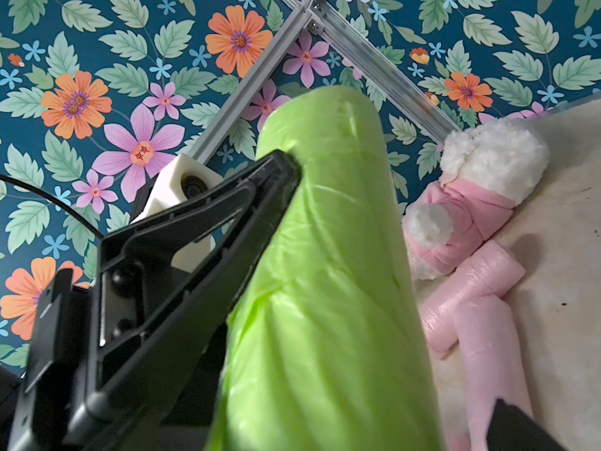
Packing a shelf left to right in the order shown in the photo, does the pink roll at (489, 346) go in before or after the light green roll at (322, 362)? after
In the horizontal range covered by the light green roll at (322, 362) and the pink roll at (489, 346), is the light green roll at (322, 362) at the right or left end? left
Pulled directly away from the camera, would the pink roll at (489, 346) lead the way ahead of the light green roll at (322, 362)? yes
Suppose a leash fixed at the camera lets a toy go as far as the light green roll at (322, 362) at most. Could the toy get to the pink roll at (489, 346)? no
